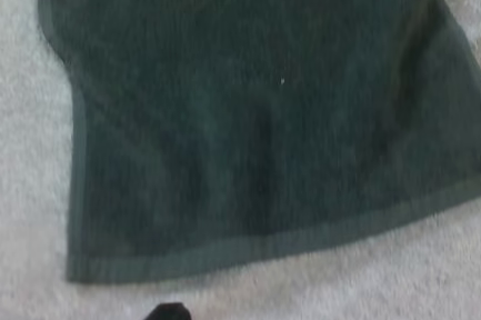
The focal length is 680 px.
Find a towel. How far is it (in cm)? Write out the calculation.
Location: (281, 93)
Endpoints: (73, 91), (457, 26)
Span in pixels = sqrt((457 - 73)**2 + (91 - 26)**2) = 389 px
Physical span ~ 24.8 cm
Depth = focal length * physical span / span in pixels = 680 * 24.8 / 389 = 43.4 cm
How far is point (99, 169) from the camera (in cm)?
38.2
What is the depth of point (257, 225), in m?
0.384
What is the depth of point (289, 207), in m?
0.390
